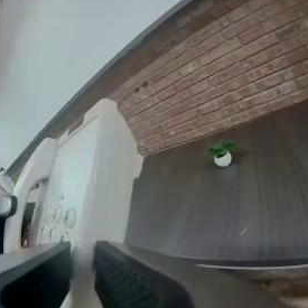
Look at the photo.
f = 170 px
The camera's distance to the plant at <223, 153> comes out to 0.653 m.
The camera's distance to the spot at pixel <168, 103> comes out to 1.075 m.
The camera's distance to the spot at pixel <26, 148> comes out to 1.884 m.
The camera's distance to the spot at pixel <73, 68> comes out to 1.019 m.
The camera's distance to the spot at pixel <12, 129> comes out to 1.786 m.
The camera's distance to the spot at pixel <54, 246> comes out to 0.078 m.
